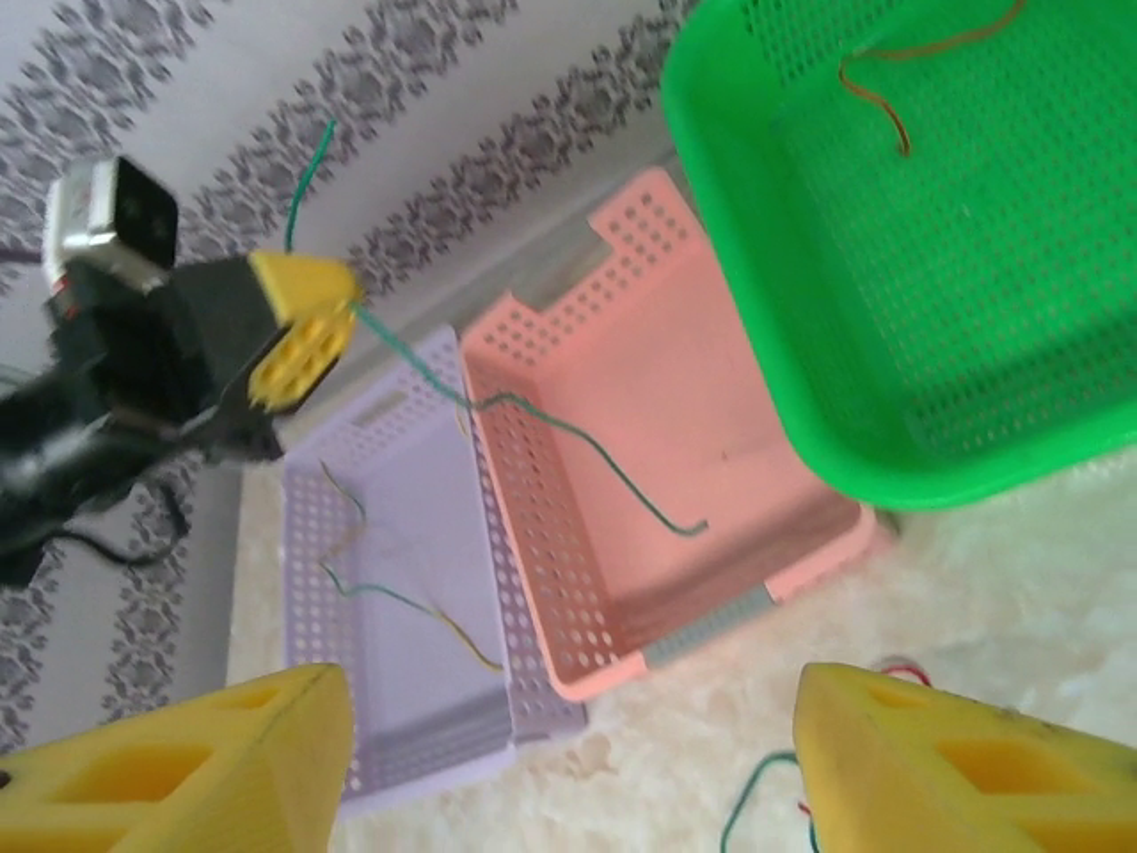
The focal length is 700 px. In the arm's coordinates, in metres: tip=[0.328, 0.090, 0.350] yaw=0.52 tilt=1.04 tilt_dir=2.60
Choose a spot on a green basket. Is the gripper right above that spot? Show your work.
Green basket: pixel (937, 297)
Where the gripper would land: (1016, 715)
Offset right in the picture ≈ 0.011 m, after correcting for the viewing angle (in raw pixels, the point is left of the landing spot)
Offset up in the picture ≈ 0.228 m
Picture right, in the arm's axes = (cos(yaw), sin(yaw)) = (cos(0.52), sin(0.52)) = (0.868, 0.497)
Picture up, in the arm's axes = (-sin(yaw), cos(yaw)) = (-0.497, 0.868)
Move = offset right · picture right + offset up · picture up = 0.011 · (0.868, 0.497) + 0.228 · (-0.497, 0.868) = (-0.104, 0.203) m
Target = tip + move = (0.328, 0.090) + (-0.104, 0.203) = (0.224, 0.293) m
Length of the move = √((-0.104)² + 0.203²) = 0.228 m
Lined up (within 0.02 m)? 0.228 ≥ 0.02, so no
